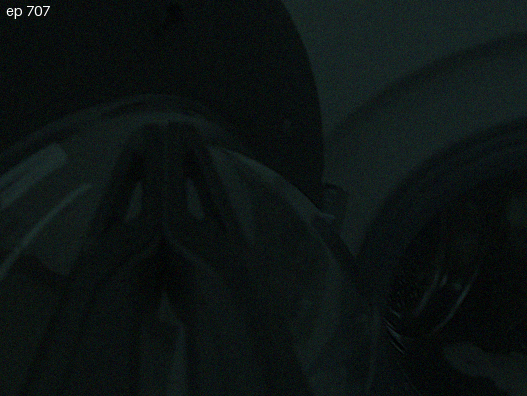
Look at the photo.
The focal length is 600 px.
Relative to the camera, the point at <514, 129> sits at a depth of 0.441 meters.
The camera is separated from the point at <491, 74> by 0.437 meters.
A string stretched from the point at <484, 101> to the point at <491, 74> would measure 0.019 meters.
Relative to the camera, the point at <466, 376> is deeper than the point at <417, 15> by 0.220 meters.
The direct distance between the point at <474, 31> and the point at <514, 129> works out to 0.075 meters.
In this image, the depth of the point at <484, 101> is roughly 0.443 meters.
